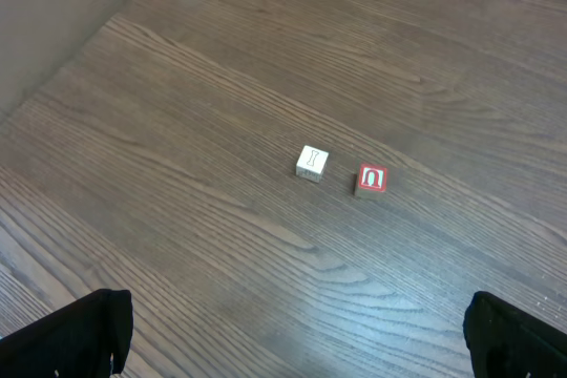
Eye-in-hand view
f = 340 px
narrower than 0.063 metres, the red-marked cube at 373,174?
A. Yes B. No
A.
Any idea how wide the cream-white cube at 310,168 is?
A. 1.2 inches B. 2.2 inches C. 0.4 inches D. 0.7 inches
A.
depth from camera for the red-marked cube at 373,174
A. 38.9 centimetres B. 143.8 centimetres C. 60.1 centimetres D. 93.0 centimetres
A.
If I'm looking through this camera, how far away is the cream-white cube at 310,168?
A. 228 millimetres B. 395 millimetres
B.
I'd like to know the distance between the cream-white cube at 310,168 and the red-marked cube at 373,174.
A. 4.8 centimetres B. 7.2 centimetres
B.
